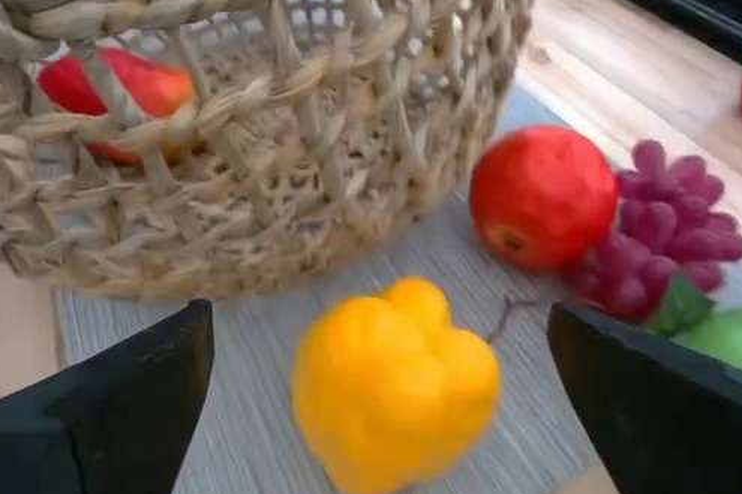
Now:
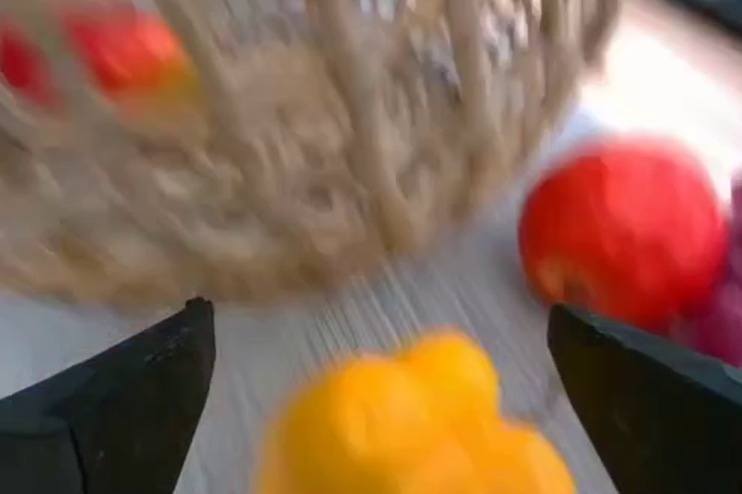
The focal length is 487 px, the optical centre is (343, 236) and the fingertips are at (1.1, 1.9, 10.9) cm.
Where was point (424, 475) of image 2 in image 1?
[400, 363]
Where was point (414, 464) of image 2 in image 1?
[393, 358]
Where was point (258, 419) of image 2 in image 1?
[286, 357]
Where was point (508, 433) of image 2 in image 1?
[457, 335]
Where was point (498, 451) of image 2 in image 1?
[449, 348]
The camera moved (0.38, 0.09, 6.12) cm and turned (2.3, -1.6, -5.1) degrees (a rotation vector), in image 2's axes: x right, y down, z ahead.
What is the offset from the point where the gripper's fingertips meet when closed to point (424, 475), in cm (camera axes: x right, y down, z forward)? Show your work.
Match in image 1: (400, 363)
Lens distortion: small
Corrected for the turn = (400, 363) rotated by (-2.3, 1.6, 5.1) degrees = (402, 390)
Disparity in y = 390 − 475 = -85 px
Pixels from centre = 390 − 236 = 154 px
Depth = (focal length × move down − pixels from centre × move ahead) ÷ disparity = (487 × 0.09 − 154 × 6.12) ÷ (-85) = (43.83 − 942.48) ÷ (-85) = -898.65 ÷ (-85) = 10.6 cm
Right of the camera = (x − centre x) × depth ÷ focal length = (424 − 343) × 10.6 ÷ 487 = 1.8 cm
Down from the camera = (y − centre y) × depth ÷ focal length = (475 − 236) × 10.6 ÷ 487 = 5.2 cm
From the fingertips = (right, down, depth) − fingertips = (1.8, 5.2, 10.6) − (1.1, 1.9, 10.9) = (0.7, 3.3, -0.3) cm
Between the fingers? no
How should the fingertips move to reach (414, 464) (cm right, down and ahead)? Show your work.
Match in image 1: (393, 358)
Lens distortion: small
Corrected for the turn = (393, 358) rotated by (-2.3, 1.6, 5.1) degrees = (395, 384)
Disparity in y = 384 − 464 = -80 px
Pixels from centre = 384 − 236 = 148 px
Depth = (focal length × move down − pixels from centre × move ahead) ÷ disparity = (487 × 0.09 − 148 × 6.12) ÷ (-80) = (43.83 − 905.76) ÷ (-80) = -861.93 ÷ (-80) = 10.8 cm
Right of the camera = (x − centre x) × depth ÷ focal length = (414 − 343) × 10.8 ÷ 487 = 1.6 cm
Down from the camera = (y − centre y) × depth ÷ focal length = (464 − 236) × 10.8 ÷ 487 = 5.1 cm
From the fingertips = (right, down, depth) − fingertips = (1.6, 5.1, 10.8) − (1.1, 1.9, 10.9) = (0.5, 3.2, -0.1) cm
Between the fingers? no
